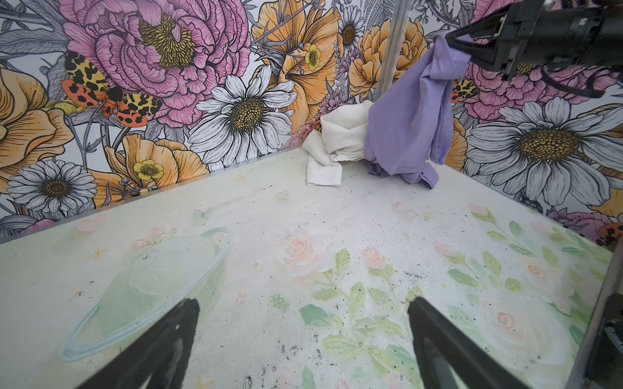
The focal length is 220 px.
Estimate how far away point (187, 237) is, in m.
0.458
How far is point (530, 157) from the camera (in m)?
0.596
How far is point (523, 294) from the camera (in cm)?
39.7
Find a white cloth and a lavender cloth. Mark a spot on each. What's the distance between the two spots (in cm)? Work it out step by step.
White cloth: at (329, 147), depth ~ 60.5 cm
Lavender cloth: at (409, 116), depth ~ 45.0 cm
Gap across the image ~ 15.1 cm
Depth gap = 60.5 - 45.0 = 15.5 cm
Straight-line distance = sqrt(gap across the image**2 + depth gap**2) = sqrt(15.1**2 + 15.5**2) = 21.6 cm
